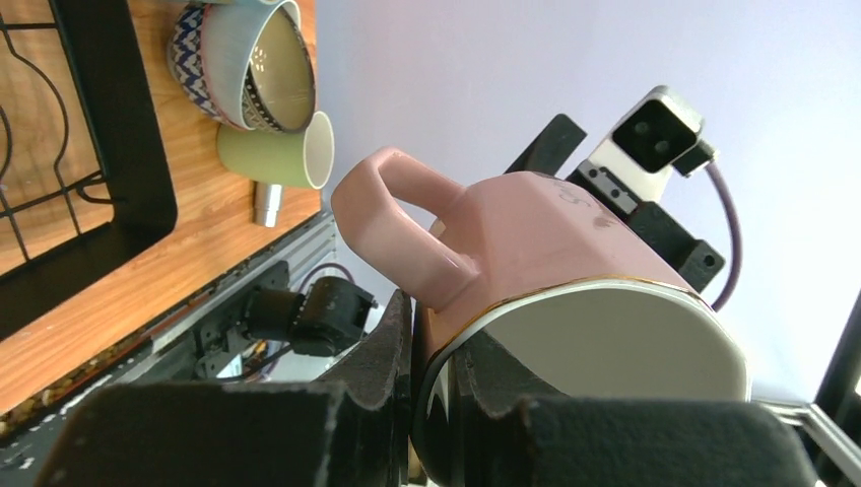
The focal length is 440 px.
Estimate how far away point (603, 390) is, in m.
0.13
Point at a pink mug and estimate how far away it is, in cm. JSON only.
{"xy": [536, 269], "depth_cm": 9.5}
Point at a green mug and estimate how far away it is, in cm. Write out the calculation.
Pixel: (288, 159)
Edge pixels: (222, 164), (333, 147)
Apparent size = √((333 - 222)² + (164 - 147)²) = 112 px
Actual size ≈ 11.9 cm
Distance from the camera = focal length × actual size / apparent size = 440 × 11.9 / 112 = 46.8 cm
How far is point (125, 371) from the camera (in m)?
0.36
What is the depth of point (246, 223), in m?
0.53
